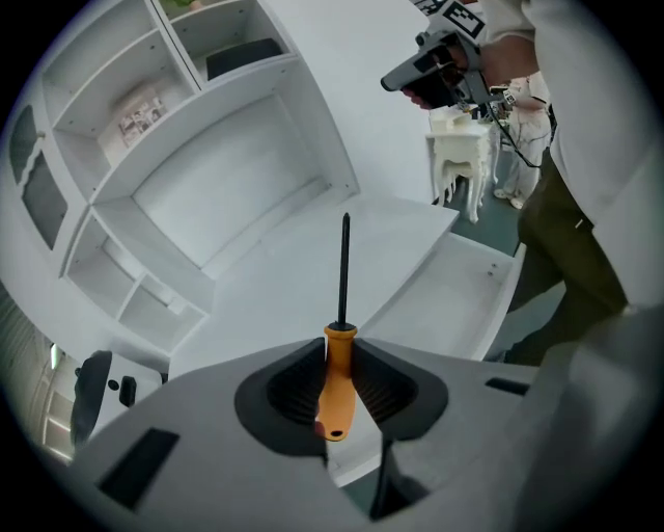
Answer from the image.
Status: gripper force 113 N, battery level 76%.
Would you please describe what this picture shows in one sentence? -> A gripper holds an orange-handled screwdriver in front of a white desk with shelves and an open drawer, while a person stands on the right holding a dark device.
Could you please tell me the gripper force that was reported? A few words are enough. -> 113 N
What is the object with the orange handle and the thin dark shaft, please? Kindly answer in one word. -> Screwdriver
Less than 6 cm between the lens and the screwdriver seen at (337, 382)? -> no
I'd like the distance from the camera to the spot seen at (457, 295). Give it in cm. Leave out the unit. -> 30.5
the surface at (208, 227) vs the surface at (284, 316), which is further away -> surface at (208, 227)
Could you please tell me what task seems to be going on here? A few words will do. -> Moving a handheld tool at a desk
